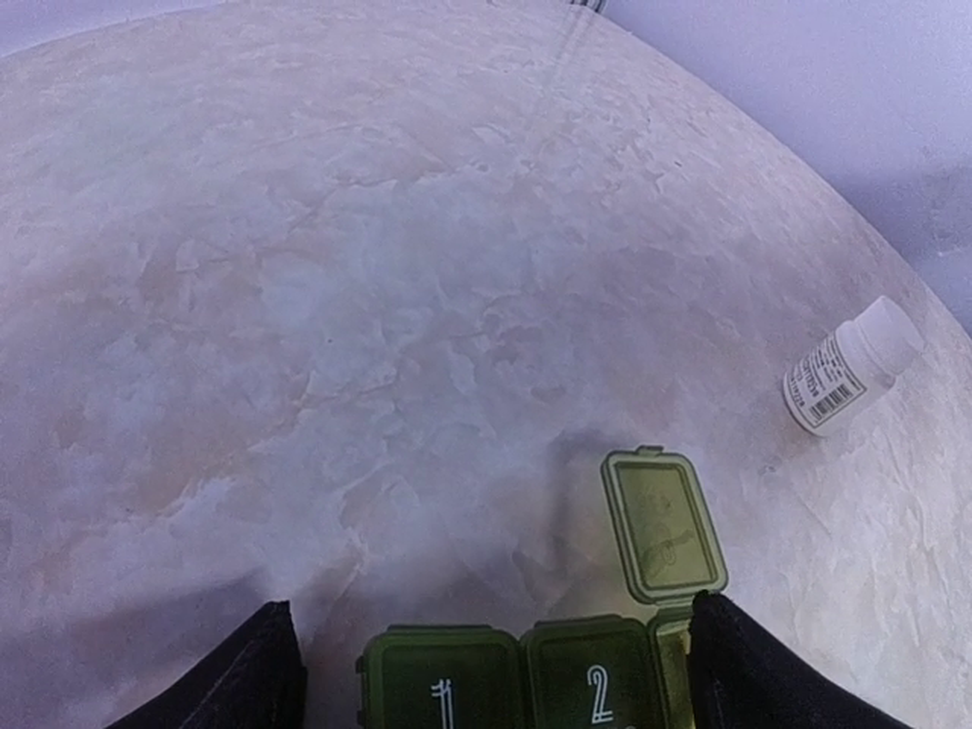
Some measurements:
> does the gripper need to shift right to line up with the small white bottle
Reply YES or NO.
YES
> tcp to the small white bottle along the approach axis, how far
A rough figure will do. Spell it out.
four inches
